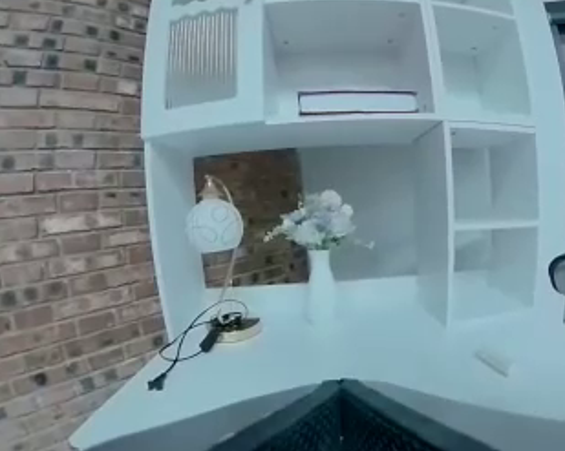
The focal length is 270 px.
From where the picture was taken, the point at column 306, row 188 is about 1.36 metres away.
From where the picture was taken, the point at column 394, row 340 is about 0.56 metres away.
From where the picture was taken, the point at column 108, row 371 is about 0.75 metres away.
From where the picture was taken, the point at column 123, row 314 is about 0.81 metres away.
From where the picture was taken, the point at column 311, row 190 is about 1.35 metres away.
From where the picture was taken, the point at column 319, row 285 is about 0.70 metres away.
